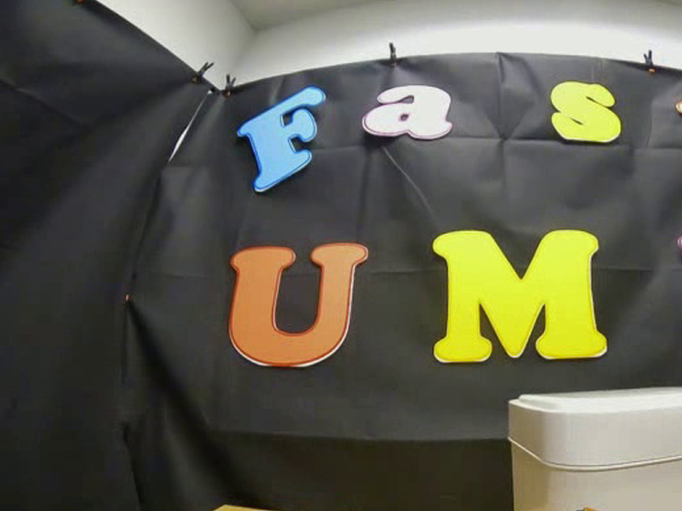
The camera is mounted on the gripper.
how far apart point (364, 225) and the garbage bin at (634, 466)
A rough figure will do.
Answer:
approximately 29 inches
how far apart point (614, 82) and point (582, 189)
A rough figure will do.
Answer:
approximately 18 inches
how far apart point (534, 365) and point (210, 394)
A rough figure will do.
Answer:
approximately 25 inches
how far apart point (636, 107) and point (185, 478)
A rough figure will do.
Answer:
approximately 58 inches
Work out how far the garbage bin at (634, 466) is from the camera's viewpoint. A rough figure will do.
Answer:
approximately 7 inches
Estimate depth: point (582, 189). A rough figure will do.
Answer:
approximately 31 inches
Point (614, 82) — depth? A rough figure will do.
Answer:
approximately 35 inches
Tell me the distance between the camera and point (185, 478). A rough figure will do.
Answer:
approximately 29 inches
